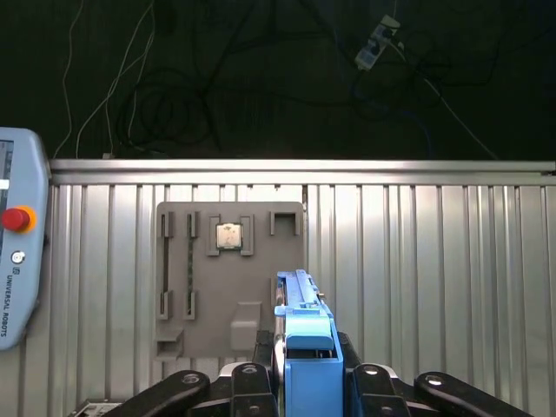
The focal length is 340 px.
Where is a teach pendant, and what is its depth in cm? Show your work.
Position in the image: (17, 244)
Endpoints: (25, 129), (25, 331)
Span in the image = 331 - 129 = 202 px
Physical span: about 27.3 cm
Distance = focal length * physical span / span in the image = 340 * 27.3 / 202 = 46.0 cm
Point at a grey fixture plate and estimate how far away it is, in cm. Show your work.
Position in the image: (230, 287)
Endpoints: (230, 201), (230, 357)
Span in the image = 357 - 201 = 156 px
Physical span: about 21.8 cm
Distance = focal length * physical span / span in the image = 340 * 21.8 / 156 = 47.5 cm
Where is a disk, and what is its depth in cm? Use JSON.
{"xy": [306, 326], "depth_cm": 13.5}
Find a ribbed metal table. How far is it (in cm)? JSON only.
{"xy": [417, 261], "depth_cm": 50.2}
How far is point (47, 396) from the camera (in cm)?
47.4
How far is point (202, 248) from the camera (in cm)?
48.1
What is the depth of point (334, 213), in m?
0.502
